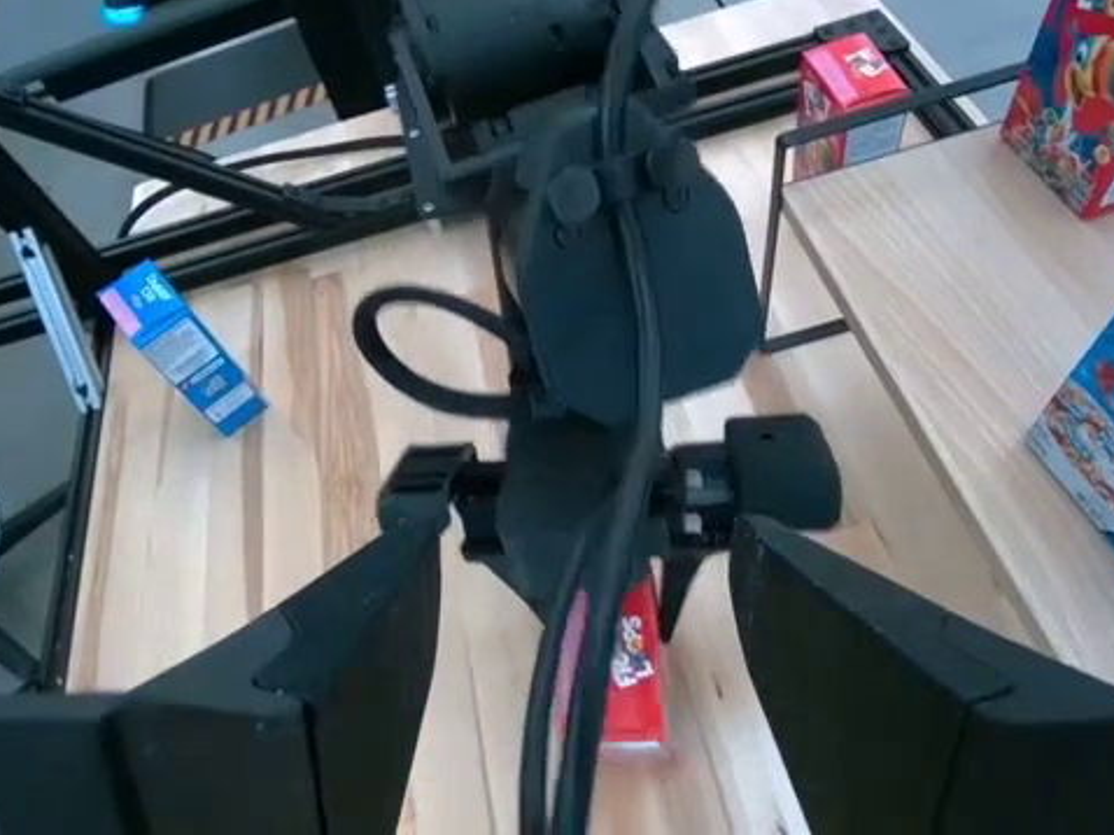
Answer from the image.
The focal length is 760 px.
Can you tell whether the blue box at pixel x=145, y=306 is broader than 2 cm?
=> yes
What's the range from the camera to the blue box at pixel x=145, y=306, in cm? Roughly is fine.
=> approximately 51 cm
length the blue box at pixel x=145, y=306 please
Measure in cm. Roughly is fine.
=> approximately 14 cm
